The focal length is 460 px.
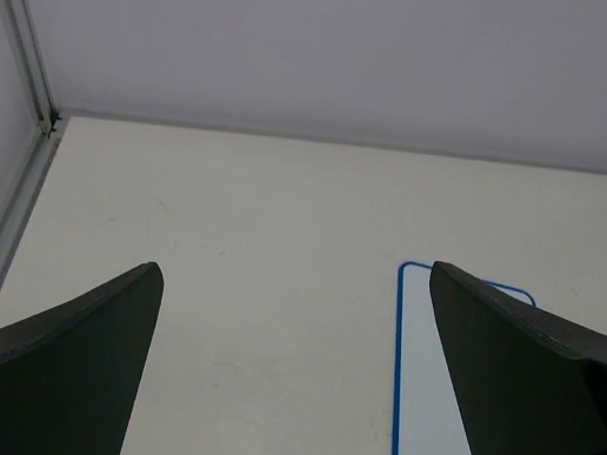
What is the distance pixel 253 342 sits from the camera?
22.24 inches

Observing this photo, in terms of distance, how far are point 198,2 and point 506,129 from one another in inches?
23.04

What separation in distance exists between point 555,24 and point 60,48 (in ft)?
2.53

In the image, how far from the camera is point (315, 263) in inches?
25.92

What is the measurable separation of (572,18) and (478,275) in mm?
421

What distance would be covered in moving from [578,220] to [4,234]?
927 millimetres

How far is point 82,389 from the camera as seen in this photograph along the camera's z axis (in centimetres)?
9.6

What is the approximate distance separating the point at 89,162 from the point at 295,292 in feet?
1.24

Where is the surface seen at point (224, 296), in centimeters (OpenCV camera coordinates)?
(-10.3, 8.9, 59.7)

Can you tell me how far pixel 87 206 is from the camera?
0.65m

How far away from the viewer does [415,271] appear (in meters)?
0.68

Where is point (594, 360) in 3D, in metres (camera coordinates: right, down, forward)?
(0.046, 0.021, 0.072)

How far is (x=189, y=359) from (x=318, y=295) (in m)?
0.19

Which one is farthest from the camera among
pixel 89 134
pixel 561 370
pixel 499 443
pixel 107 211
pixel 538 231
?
pixel 538 231

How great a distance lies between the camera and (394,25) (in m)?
0.69

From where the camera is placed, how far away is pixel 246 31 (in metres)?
0.69

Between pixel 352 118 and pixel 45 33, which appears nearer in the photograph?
pixel 45 33

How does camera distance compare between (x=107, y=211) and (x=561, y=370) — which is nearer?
(x=561, y=370)

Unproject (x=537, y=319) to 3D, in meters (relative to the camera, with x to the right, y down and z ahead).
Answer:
(0.049, 0.019, 0.096)

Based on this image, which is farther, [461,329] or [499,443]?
[461,329]

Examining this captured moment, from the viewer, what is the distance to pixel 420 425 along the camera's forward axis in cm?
53.9

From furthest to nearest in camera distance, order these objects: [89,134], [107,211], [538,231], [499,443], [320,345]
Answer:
[538,231]
[89,134]
[107,211]
[320,345]
[499,443]

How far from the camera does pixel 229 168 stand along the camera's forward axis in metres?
0.75
